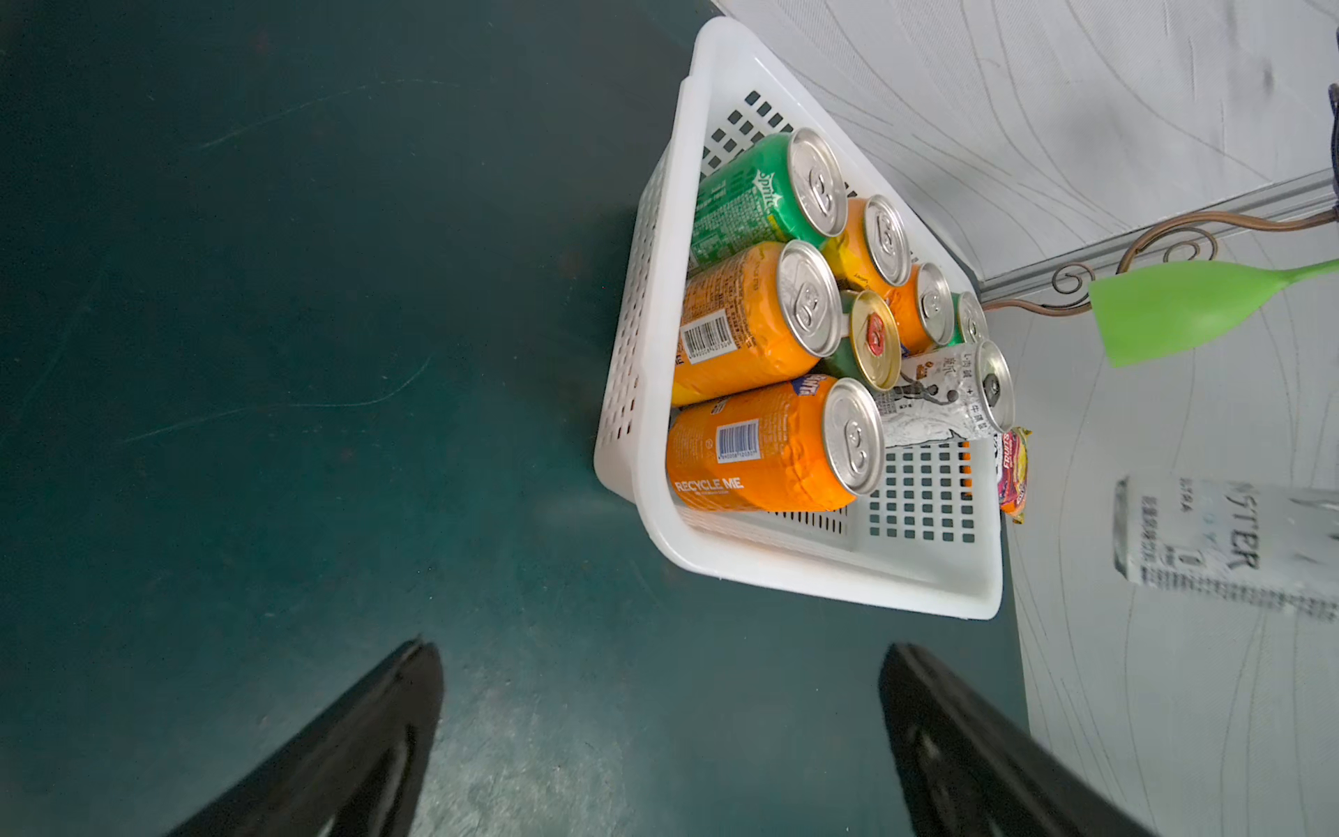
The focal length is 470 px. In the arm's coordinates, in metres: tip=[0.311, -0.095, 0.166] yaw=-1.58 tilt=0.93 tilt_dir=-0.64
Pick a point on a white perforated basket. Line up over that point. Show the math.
White perforated basket: at (798, 575)
Spot straight below the gripper: (448, 592)
Error right in the image ≈ 0.118 m
Error up in the image ≈ 0.006 m
Image right, in the arm's axes = (cos(yaw), sin(yaw)) = (cos(-1.58), sin(-1.58)) = (-0.009, -1.000)
Image up, in the arm's axes = (-sin(yaw), cos(yaw)) = (1.000, -0.009)
Move = error right × image right + error up × image up = 0.118 × (-0.009, -1.000) + 0.006 × (1.000, -0.009) = (0.005, -0.118) m
New position = tip + move = (0.311, -0.095) + (0.005, -0.118) = (0.316, -0.213) m
Length of the move = √(0.005² + (-0.118)²) = 0.118 m
Lined up before moving (within 0.02 m)? 0.118 ≥ 0.02, so no
